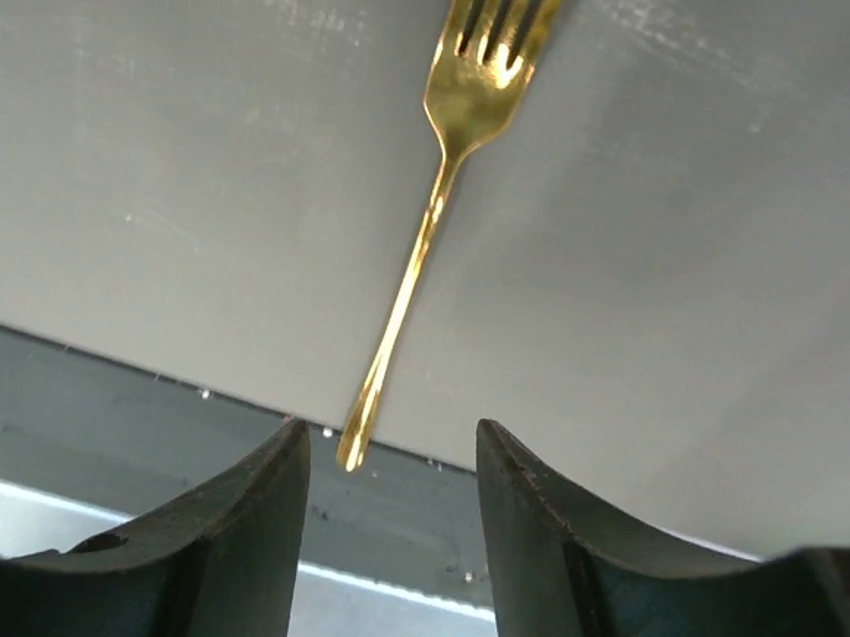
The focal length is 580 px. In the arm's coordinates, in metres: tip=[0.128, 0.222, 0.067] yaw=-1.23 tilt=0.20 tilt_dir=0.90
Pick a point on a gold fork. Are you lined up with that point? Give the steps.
Gold fork: at (487, 49)
Spot straight below the gripper: (414, 300)
Gap right in the picture: about 0.016 m
Gap up in the picture: about 0.079 m
Picture right, in the arm's axes = (cos(yaw), sin(yaw)) = (cos(-1.23), sin(-1.23)) = (0.334, -0.942)
Picture up, in the arm's axes = (-sin(yaw), cos(yaw)) = (0.942, 0.334)
Move = gap right * picture right + gap up * picture up = 0.016 * (0.334, -0.942) + 0.079 * (0.942, 0.334) = (0.080, 0.011) m
Target = tip + move = (0.128, 0.222) + (0.080, 0.011) = (0.208, 0.233) m
Length of the move = sqrt(0.080^2 + 0.011^2) = 0.081 m
Lined up (within 0.02 m)? 0.081 >= 0.02, so no
